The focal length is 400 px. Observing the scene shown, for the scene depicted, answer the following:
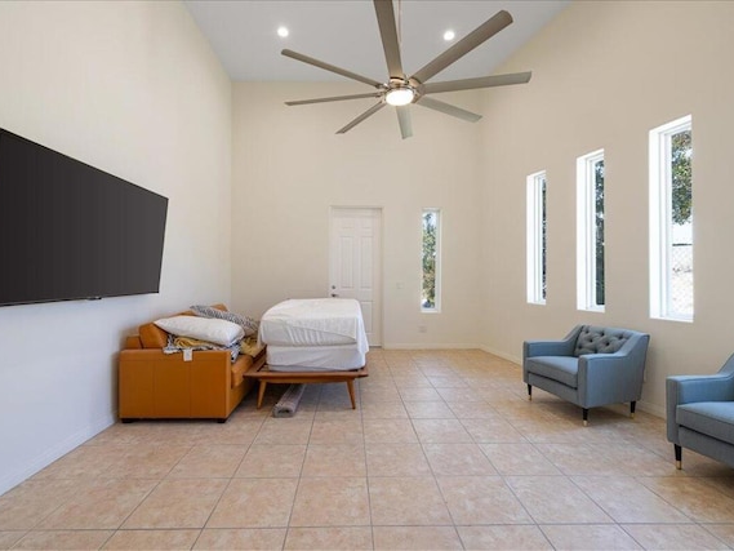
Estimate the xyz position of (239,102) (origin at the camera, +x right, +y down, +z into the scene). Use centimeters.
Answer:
(-204, -275, 624)

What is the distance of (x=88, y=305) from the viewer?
280cm

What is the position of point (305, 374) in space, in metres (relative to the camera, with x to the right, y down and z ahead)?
(-0.56, 0.89, 3.54)

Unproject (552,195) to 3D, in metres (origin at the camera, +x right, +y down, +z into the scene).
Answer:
(2.24, -0.97, 4.87)

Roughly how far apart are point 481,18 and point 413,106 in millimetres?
1817

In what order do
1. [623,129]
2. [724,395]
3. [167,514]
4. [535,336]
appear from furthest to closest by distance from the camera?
[535,336] → [623,129] → [724,395] → [167,514]

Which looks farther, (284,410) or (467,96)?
(467,96)

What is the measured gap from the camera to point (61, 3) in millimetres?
2487

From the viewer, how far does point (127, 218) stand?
9.89ft

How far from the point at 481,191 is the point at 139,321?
5.28 m

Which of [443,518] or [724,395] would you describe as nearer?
[443,518]

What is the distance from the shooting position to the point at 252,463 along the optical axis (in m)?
2.52

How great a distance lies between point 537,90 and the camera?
511 cm

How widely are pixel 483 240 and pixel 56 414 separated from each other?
5.78 metres

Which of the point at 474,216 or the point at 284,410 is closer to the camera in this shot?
the point at 284,410

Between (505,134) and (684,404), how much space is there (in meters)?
4.41

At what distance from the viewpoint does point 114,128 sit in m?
3.06

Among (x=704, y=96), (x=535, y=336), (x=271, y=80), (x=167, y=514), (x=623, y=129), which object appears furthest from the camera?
(x=271, y=80)

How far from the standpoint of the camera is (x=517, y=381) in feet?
15.1

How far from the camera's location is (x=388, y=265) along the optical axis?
6.48 meters

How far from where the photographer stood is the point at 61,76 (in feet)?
8.21

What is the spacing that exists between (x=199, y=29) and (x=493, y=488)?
5692 millimetres

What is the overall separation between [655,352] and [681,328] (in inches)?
12.9
